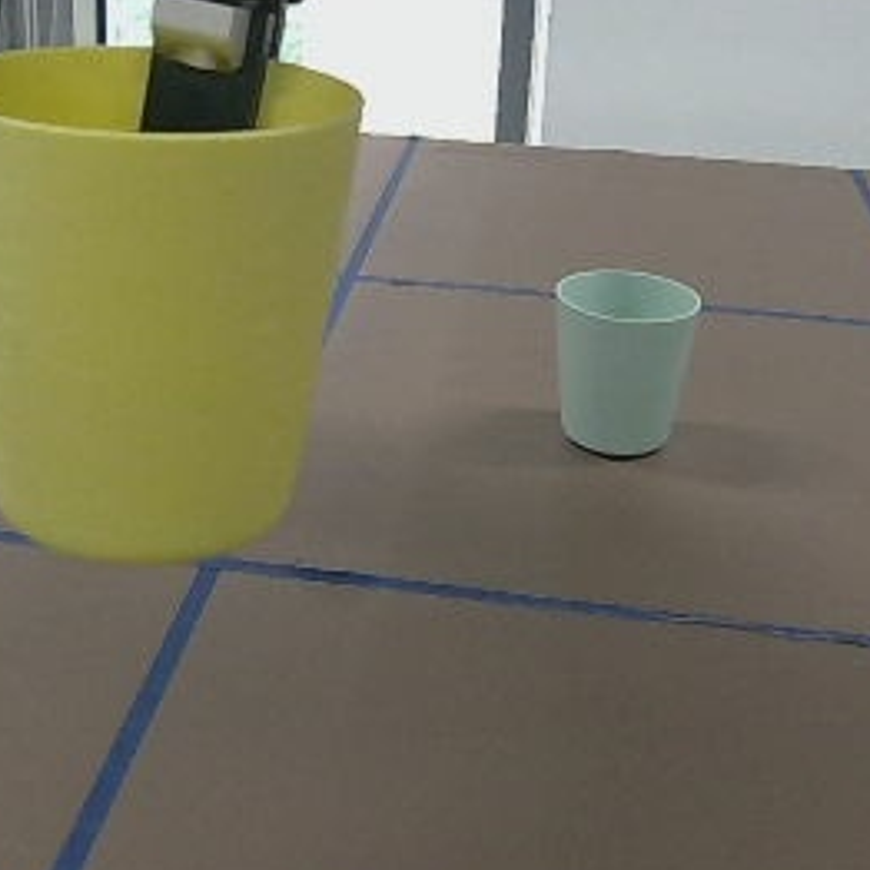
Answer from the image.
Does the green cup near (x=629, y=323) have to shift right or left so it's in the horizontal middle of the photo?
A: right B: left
B
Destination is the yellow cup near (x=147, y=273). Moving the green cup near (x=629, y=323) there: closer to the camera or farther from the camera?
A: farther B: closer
B
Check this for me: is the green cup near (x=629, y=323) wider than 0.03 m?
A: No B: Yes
B
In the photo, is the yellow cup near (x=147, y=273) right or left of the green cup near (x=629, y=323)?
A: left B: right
A
